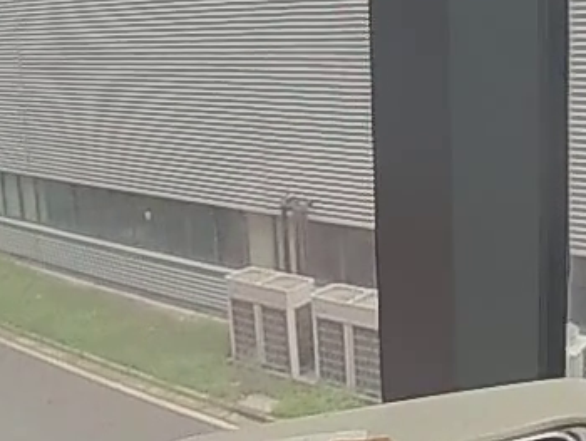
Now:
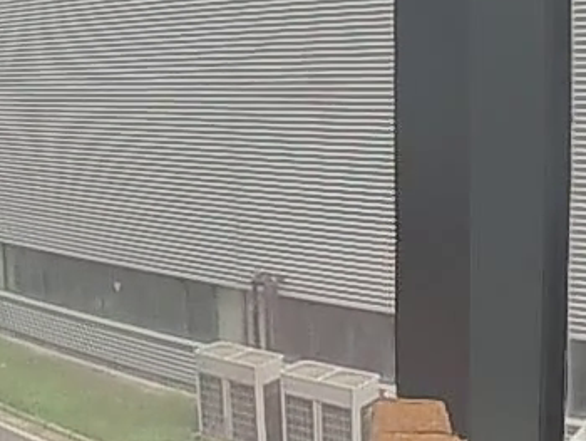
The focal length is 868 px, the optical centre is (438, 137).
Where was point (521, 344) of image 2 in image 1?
[513, 267]
